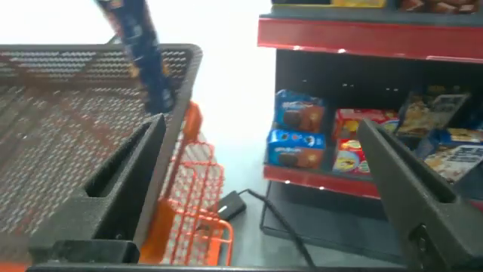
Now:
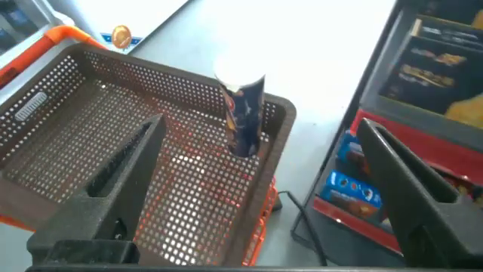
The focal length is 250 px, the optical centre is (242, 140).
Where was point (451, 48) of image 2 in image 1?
out of view
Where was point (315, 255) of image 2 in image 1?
[290, 242]
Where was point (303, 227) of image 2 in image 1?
[270, 217]
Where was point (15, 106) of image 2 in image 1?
out of view
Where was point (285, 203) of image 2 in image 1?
[248, 202]
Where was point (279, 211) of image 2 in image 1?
[245, 212]
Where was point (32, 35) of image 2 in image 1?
out of view
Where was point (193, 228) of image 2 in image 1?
hidden
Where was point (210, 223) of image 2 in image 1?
hidden
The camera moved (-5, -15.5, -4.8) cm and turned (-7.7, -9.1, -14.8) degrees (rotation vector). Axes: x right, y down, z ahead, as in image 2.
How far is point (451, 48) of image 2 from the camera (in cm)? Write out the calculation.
Match in image 1: out of view, so can't triangulate
Estimated depth ≈ 27.6 cm
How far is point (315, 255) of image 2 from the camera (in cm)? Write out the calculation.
Match in image 1: (290, 242)
Lens distortion: small
Without the rotation = (290, 242) rotated by (7.7, 9.1, 14.8) degrees = (305, 221)
Parallax in y = 221 − 255 = -34 px
Pixels from centre = 221 − 140 = 81 px
Depth = (focal length × move down − pixels from centre × move ahead) / parallax = (250 × (-15.5) − 81 × (-4.8)) / (-34) = (-3875 − (-388.8)) / (-34) = -3486.2 / (-34) = 102.5 cm
